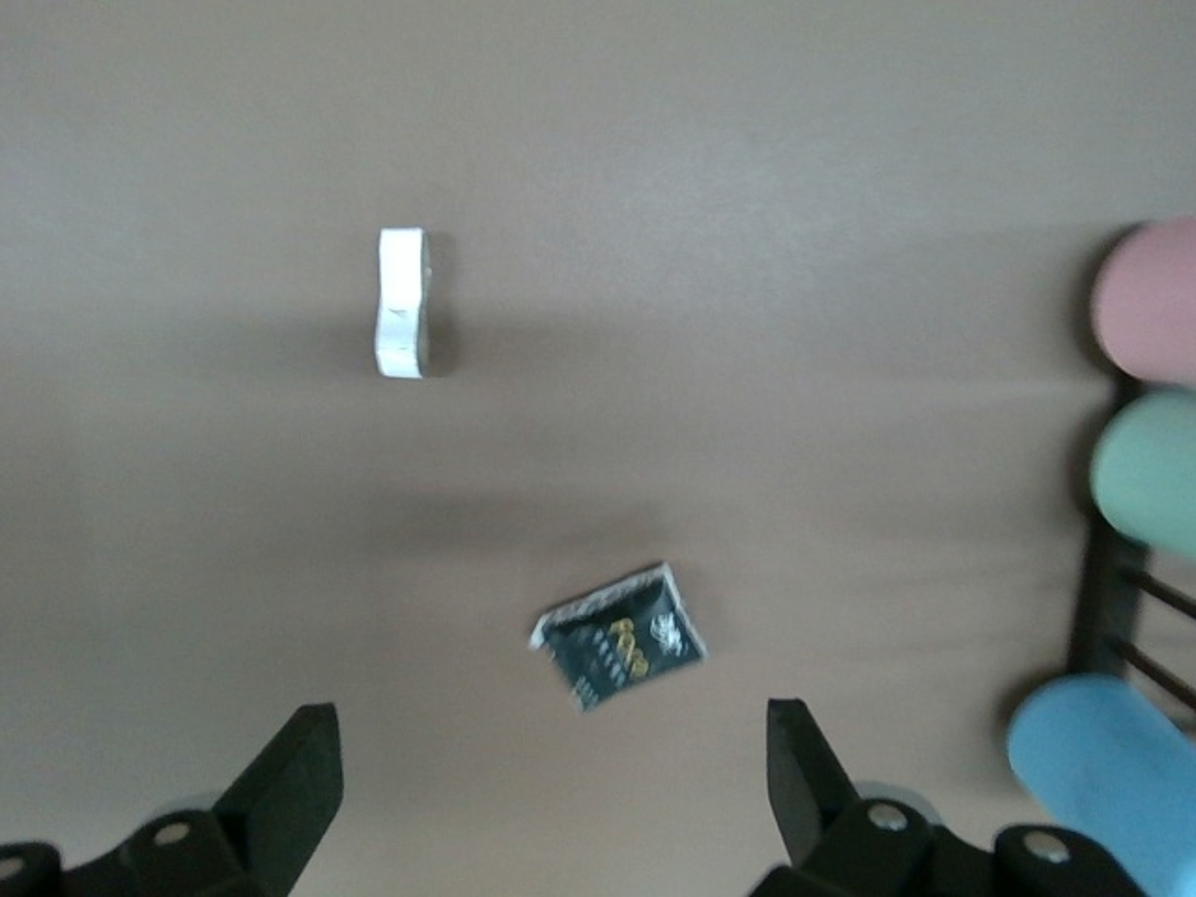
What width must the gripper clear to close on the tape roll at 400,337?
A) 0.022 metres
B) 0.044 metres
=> A) 0.022 metres
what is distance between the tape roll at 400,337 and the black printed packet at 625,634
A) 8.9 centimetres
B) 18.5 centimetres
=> B) 18.5 centimetres
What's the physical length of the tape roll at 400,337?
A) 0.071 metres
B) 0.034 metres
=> A) 0.071 metres
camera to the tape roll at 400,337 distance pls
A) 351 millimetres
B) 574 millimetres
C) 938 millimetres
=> A) 351 millimetres
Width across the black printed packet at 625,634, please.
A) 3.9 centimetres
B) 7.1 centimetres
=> B) 7.1 centimetres
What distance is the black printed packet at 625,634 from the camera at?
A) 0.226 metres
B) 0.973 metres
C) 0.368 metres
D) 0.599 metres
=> C) 0.368 metres
